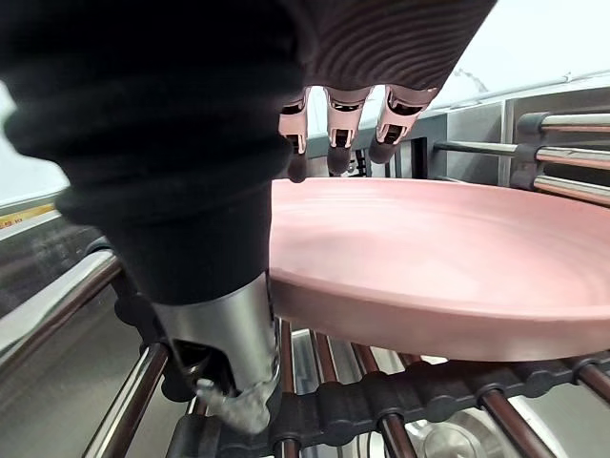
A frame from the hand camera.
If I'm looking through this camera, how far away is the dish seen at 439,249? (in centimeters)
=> ~17.5 cm
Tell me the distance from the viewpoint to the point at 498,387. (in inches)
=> ~3.4 in
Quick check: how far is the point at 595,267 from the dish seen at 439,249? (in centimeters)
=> ~6.8 cm
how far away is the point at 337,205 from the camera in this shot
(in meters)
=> ~0.233 m
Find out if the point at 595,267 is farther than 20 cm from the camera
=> no
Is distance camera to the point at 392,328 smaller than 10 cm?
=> yes
